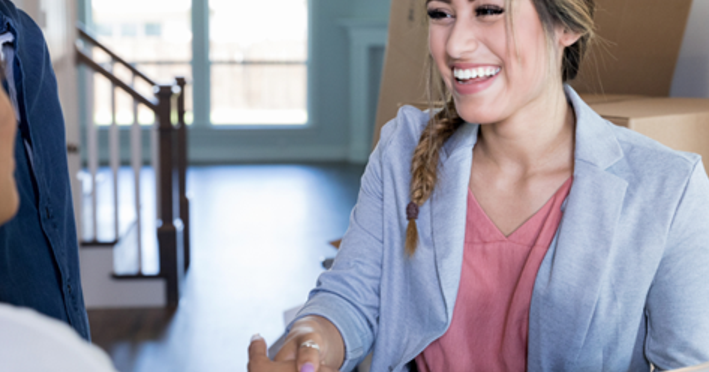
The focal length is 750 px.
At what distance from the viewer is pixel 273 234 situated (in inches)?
197

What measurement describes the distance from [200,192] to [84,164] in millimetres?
1123

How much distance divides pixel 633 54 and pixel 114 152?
2.88 m

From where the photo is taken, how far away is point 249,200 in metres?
6.02

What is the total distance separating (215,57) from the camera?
7.71m

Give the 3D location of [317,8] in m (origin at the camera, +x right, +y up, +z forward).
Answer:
(-0.39, 1.84, 7.69)

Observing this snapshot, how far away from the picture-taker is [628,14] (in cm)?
169

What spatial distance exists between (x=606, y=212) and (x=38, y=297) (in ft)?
2.86

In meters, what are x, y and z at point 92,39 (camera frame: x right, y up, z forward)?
(-1.58, 0.88, 4.43)

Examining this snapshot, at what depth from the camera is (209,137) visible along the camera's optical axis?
778 cm

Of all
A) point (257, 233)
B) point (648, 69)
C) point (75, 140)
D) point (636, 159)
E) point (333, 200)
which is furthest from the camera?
point (333, 200)

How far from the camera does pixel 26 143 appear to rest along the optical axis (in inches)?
47.5

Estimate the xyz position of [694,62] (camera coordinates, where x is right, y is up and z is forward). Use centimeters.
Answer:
(86, 31, 192)

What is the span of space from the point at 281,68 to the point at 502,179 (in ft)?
22.3

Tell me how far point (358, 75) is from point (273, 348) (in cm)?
649

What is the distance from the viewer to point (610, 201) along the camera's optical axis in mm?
1094

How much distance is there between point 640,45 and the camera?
5.77 ft

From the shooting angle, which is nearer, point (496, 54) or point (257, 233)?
point (496, 54)

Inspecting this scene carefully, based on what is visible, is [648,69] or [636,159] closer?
[636,159]

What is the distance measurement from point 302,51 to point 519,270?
690 cm

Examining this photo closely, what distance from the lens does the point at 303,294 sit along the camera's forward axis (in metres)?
3.92

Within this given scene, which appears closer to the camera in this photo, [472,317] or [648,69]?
[472,317]

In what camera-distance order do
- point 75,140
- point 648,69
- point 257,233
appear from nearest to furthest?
point 648,69
point 75,140
point 257,233
